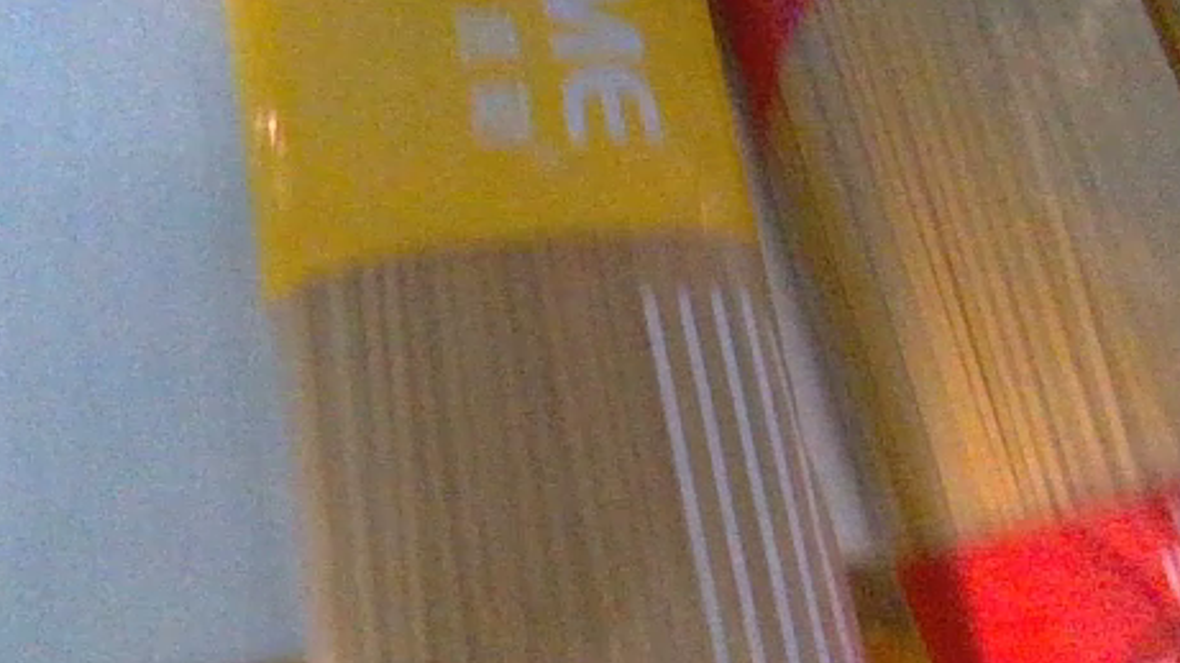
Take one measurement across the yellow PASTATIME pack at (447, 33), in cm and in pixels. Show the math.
Physical span ≈ 7.8 cm
Endpoints: (239, 59), (704, 3)
Span in the image = √((704 − 239)² + (59 − 3)²) = 468 px
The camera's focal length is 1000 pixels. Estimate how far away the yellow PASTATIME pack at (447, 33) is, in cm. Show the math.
Depth = focal length × physical span ÷ span in the image = 1000 × 7.8 ÷ 468 = 16.7 cm
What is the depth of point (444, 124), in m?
0.150
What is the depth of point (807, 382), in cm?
17.3
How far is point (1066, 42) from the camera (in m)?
0.183
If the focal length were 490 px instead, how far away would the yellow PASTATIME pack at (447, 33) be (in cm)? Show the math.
Depth = focal length × physical span ÷ span in the image = 490 × 7.8 ÷ 468 = 8.2 cm
